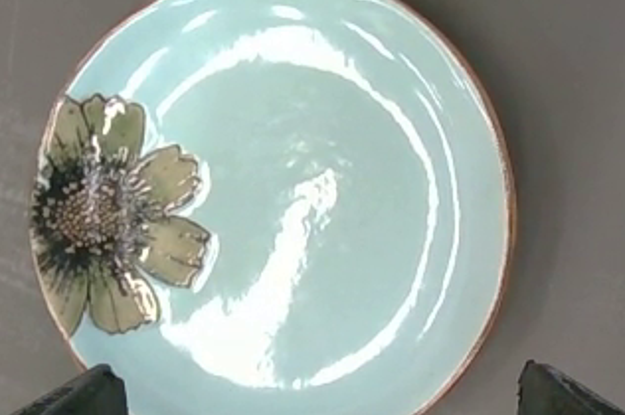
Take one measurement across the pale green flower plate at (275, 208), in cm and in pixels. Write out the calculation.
Physical span: about 19.5 cm
Opposite edges: (114, 30), (437, 398)
Apparent span = sqrt((437 - 114)^2 + (398 - 30)^2) = 490 px
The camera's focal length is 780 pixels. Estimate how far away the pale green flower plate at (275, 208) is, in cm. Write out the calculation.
Distance = focal length * physical span / apparent span = 780 * 19.5 / 490 = 31.0 cm
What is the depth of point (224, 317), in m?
0.329
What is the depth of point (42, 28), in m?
0.338
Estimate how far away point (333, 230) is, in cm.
31.7
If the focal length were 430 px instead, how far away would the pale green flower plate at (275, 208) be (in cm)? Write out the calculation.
Distance = focal length * physical span / apparent span = 430 * 19.5 / 490 = 17.1 cm
